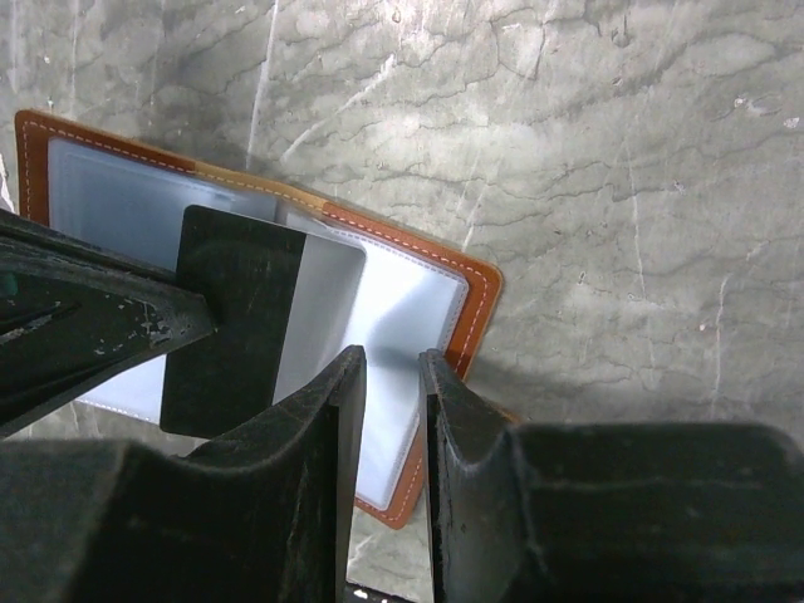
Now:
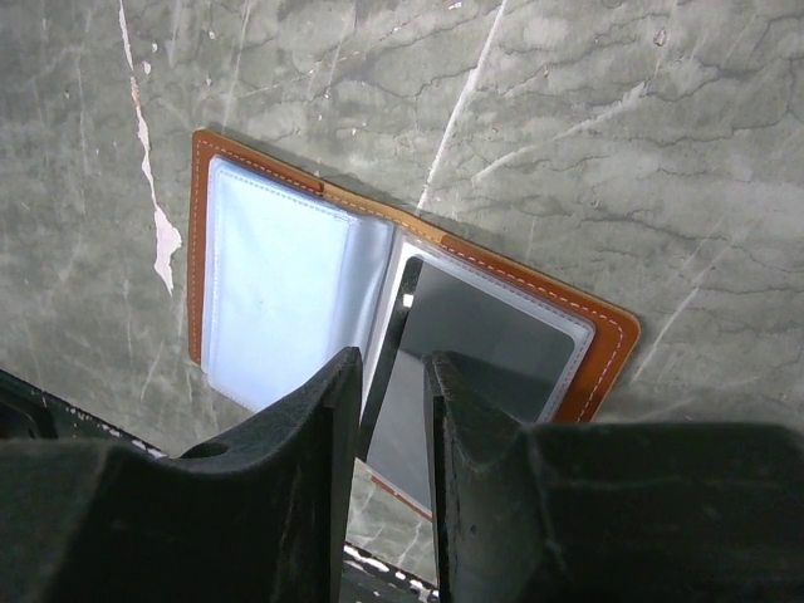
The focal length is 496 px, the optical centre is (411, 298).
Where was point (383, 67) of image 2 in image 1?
[194, 70]
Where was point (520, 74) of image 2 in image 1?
[300, 61]
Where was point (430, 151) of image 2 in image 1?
[243, 140]
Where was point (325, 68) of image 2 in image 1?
[147, 77]
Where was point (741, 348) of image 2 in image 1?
[518, 274]
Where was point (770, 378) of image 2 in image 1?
[546, 298]
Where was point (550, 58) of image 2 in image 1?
[320, 44]
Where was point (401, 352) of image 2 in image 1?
moved
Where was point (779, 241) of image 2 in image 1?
[521, 173]
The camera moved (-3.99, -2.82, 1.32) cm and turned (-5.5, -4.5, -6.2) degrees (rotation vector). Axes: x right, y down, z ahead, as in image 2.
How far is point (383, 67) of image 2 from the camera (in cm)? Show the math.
Same point in image 1: (194, 70)
Lens distortion: small
With the camera's turn undone = (194, 70) rotated by (5.5, 4.5, 6.2) degrees = (258, -4)
Parallax in x = 258 - 383 = -125 px
Pixels from centre = 258 - 411 = -153 px
Depth = (focal length * move right - pixels from centre * move ahead) / parallax = (496 * (-3.99) - (-153) * 1.32) / (-125) = (-1979.04 - (-201.96)) / (-125) = -1777.08 / (-125) = 14.2 cm
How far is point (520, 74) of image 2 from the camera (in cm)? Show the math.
Same point in image 1: (300, 61)
Lens distortion: small
With the camera's turn undone = (300, 61) rotated by (5.5, 4.5, 6.2) degrees = (365, -6)
Parallax in x = 365 - 520 = -155 px
Pixels from centre = 365 - 411 = -46 px
Depth = (focal length * move right - pixels from centre * move ahead) / parallax = (496 * (-3.99) - (-46) * 1.32) / (-155) = (-1979.04 - (-60.72)) / (-155) = -1918.32 / (-155) = 12.4 cm
